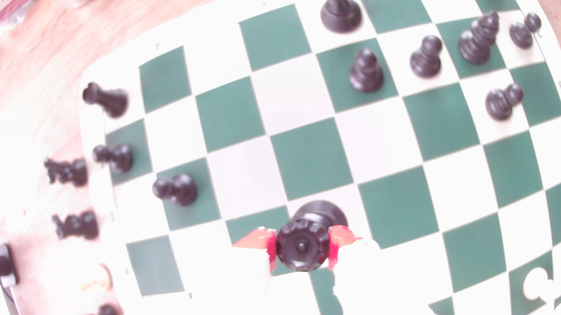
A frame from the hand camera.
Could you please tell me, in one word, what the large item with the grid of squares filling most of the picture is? Chessboard
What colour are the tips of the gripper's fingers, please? The tips of the gripper's fingers are red.
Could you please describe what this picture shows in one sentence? A gripper with red fingertips is at a dark chess piece above a green and white chessboard, with other dark pieces standing on the board and some beside it on the table.
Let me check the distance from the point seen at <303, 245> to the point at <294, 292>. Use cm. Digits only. 8.3
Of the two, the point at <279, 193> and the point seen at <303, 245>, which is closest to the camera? point seen at <303, 245>
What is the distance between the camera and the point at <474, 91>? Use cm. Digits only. 17.6
